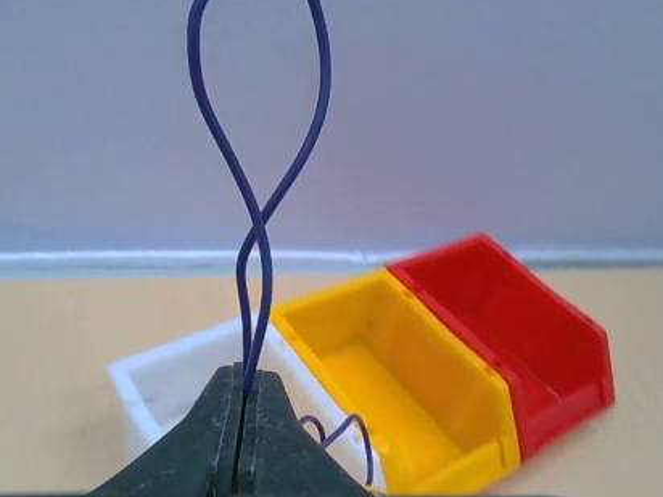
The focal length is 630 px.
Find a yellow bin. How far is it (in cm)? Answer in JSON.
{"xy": [433, 404], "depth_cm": 50.5}
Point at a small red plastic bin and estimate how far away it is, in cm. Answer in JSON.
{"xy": [551, 353], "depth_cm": 54.2}
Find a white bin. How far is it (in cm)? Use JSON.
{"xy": [161, 380], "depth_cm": 43.3}
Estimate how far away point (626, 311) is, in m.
0.651
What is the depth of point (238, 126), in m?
0.529
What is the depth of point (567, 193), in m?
0.651
